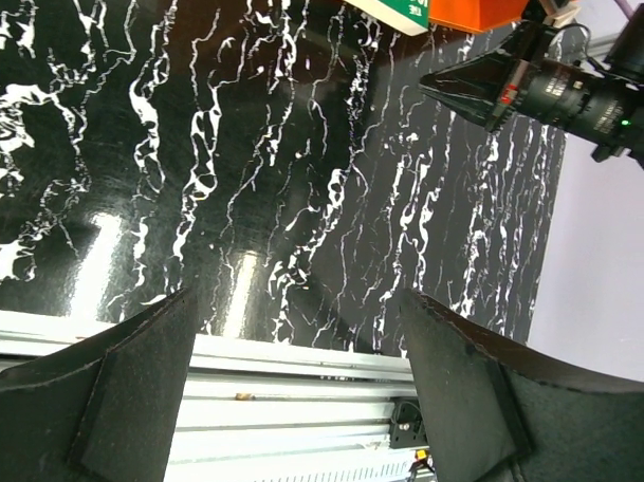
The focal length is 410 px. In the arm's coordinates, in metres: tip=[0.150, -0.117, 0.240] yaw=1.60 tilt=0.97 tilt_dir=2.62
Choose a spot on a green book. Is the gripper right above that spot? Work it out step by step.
Green book: pixel (398, 7)
Spot straight below the gripper: (129, 248)
Error right in the picture ≈ 0.249 m
Error up in the picture ≈ 0.242 m
Picture right, in the arm's axes = (cos(yaw), sin(yaw)) = (cos(1.60), sin(1.60)) = (-0.029, 1.000)
Picture up, in the arm's axes = (-sin(yaw), cos(yaw)) = (-1.000, -0.029)
Move = error right × picture right + error up × picture up = 0.249 × (-0.029, 1.000) + 0.242 × (-1.000, -0.029) = (-0.249, 0.242) m
Target = tip + move = (0.150, -0.117) + (-0.249, 0.242) = (-0.099, 0.125) m
Distance to move = √((-0.249)² + 0.242²) = 0.347 m
Lined up (within 0.02 m)? 0.347 ≥ 0.02, so no
